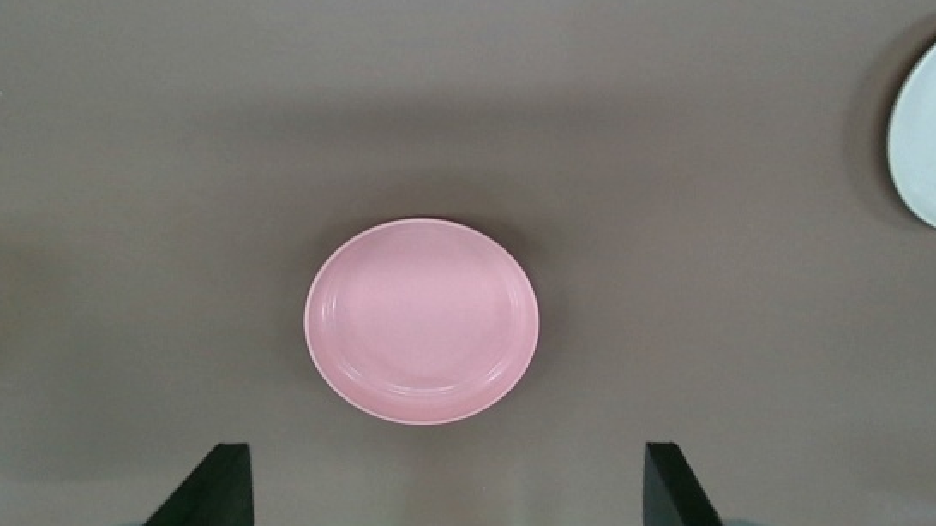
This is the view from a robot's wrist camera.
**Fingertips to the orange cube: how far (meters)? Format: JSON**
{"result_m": null}

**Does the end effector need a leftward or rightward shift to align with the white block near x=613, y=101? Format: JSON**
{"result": null}

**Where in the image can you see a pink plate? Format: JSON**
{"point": [422, 321]}

